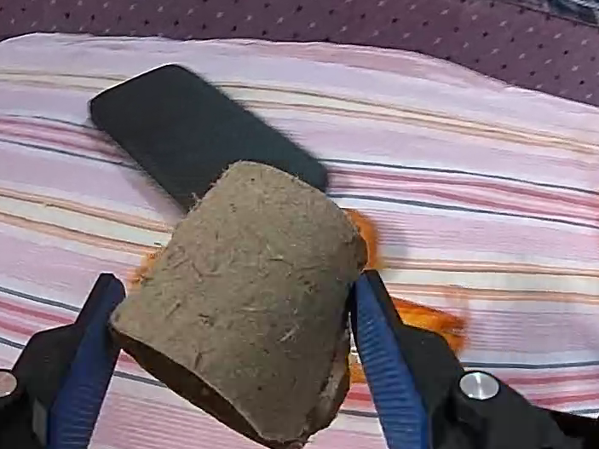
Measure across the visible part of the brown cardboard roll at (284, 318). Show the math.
Physical size ≈ 4.8 cm
Edges: (172, 237), (347, 364)
Size in the image = √((347 − 172)² + (364 − 237)²) = 216 px
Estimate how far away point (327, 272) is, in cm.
11.1
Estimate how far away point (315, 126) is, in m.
0.337
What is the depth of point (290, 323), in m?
0.102
